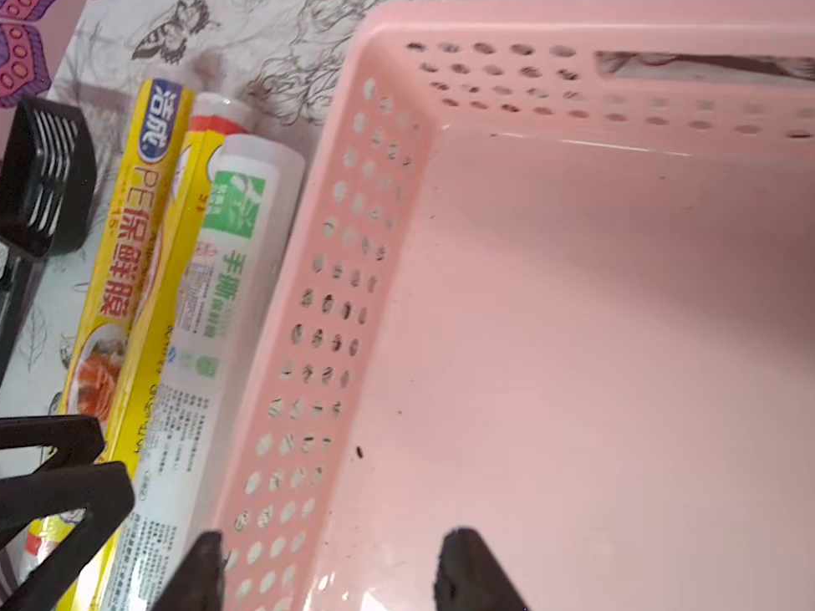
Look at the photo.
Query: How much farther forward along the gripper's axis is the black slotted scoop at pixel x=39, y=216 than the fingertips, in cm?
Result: About 33.5 centimetres
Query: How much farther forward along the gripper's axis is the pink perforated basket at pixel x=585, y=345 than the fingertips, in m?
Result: About 0.135 metres
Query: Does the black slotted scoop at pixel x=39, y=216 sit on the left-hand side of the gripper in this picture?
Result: Yep
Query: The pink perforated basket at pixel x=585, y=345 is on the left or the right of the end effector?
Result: Right
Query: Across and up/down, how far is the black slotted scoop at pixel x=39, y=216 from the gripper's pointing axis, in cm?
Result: Left: 23.1 centimetres, down: 8.9 centimetres
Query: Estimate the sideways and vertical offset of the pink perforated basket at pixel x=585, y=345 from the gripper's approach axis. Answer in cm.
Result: Right: 10.5 centimetres, down: 5.5 centimetres
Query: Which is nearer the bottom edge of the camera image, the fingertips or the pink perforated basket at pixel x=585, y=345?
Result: The fingertips
